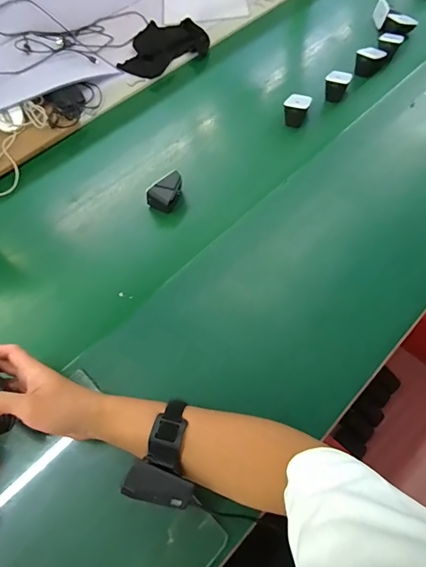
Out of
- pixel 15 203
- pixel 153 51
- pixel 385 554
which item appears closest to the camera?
pixel 385 554

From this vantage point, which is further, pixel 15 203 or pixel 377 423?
pixel 377 423

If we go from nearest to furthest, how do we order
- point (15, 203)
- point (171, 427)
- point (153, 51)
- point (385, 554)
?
point (385, 554) < point (171, 427) < point (15, 203) < point (153, 51)

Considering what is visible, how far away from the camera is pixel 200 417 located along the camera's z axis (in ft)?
1.368

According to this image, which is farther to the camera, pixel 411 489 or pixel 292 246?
pixel 411 489

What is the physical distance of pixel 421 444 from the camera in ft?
2.811

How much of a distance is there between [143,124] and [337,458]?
2.275ft

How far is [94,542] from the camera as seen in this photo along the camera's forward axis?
1.434 ft

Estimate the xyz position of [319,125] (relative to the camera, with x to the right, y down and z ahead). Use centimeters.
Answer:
(20.8, -31.1, 74.1)

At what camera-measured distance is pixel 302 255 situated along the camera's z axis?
0.693 m

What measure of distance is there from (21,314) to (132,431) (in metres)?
0.284

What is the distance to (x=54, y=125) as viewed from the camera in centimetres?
73.7

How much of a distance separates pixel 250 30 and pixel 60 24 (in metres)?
0.448

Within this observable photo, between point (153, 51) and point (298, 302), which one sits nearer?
point (298, 302)

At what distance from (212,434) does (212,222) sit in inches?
13.82

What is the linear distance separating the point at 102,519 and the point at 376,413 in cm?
67.7

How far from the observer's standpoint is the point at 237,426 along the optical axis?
0.414 meters

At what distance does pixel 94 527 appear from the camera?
445 millimetres

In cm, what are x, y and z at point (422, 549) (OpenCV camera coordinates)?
(12.1, 15.3, 21.7)

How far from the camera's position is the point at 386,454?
2.732ft

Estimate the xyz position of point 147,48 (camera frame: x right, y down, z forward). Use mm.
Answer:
(-147, -524, 843)

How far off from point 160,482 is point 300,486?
138mm

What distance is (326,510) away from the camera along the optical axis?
29.6 cm
